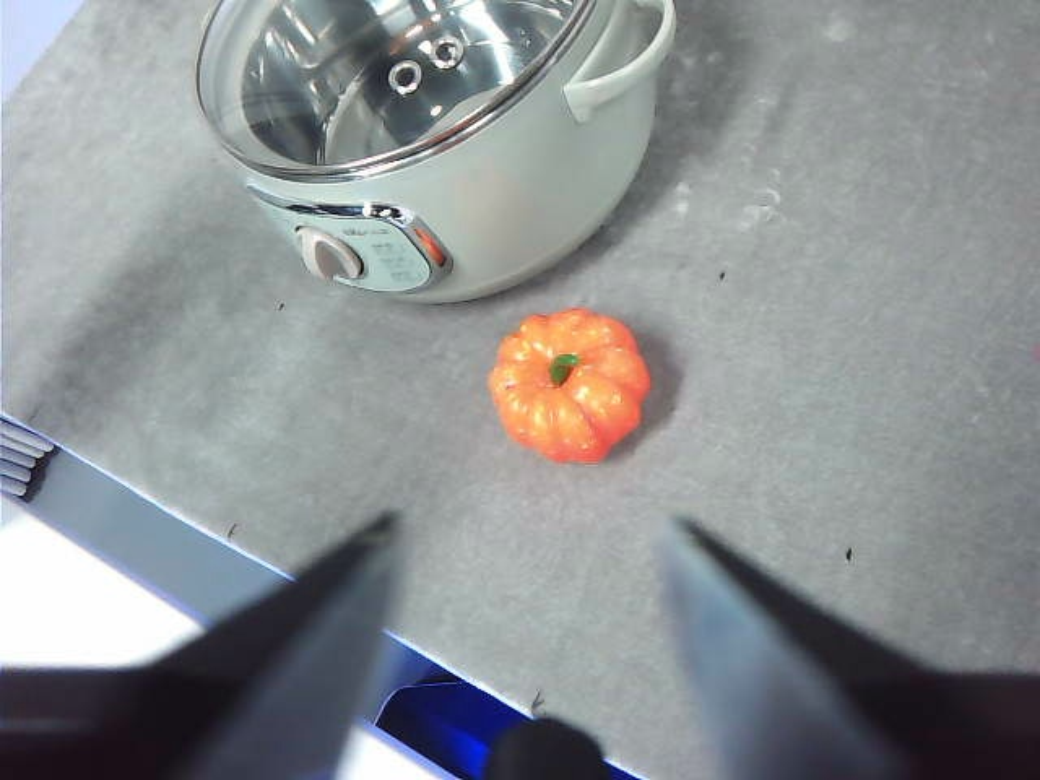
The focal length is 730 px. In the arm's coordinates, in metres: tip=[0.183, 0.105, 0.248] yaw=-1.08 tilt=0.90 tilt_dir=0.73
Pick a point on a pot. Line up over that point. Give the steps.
Pot: pixel (434, 147)
Going straight down, the gripper lands at: (672, 683)
Error right in the picture ≈ -0.076 m
Error up in the picture ≈ 0.215 m
Picture right, in the arm's axes = (cos(yaw), sin(yaw)) = (cos(-1.08), sin(-1.08)) = (0.471, -0.882)
Picture up, in the arm's axes = (-sin(yaw), cos(yaw)) = (0.882, 0.471)
Move = error right * picture right + error up * picture up = -0.076 * (0.471, -0.882) + 0.215 * (0.882, 0.471) = (0.154, 0.168) m
Goal = tip + move = (0.183, 0.105) + (0.154, 0.168) = (0.337, 0.273) m
Distance to move = sqrt(0.154^2 + 0.168^2) = 0.228 m
Lined up already (within 0.02 m)? 0.228 >= 0.02, so no
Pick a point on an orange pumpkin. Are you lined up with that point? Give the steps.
Orange pumpkin: pixel (569, 382)
Going straight down, the gripper lands at: (672, 683)
Error right in the picture ≈ -0.034 m
Error up in the picture ≈ 0.134 m
Picture right, in the arm's axes = (cos(yaw), sin(yaw)) = (cos(-1.08), sin(-1.08)) = (0.471, -0.882)
Picture up, in the arm's axes = (-sin(yaw), cos(yaw)) = (0.882, 0.471)
Move = error right * picture right + error up * picture up = -0.034 * (0.471, -0.882) + 0.134 * (0.882, 0.471) = (0.102, 0.093) m
Goal = tip + move = (0.183, 0.105) + (0.102, 0.093) = (0.285, 0.198) m
Distance to move = sqrt(0.102^2 + 0.093^2) = 0.138 m
Lined up (within 0.02 m)? 0.138 >= 0.02, so no
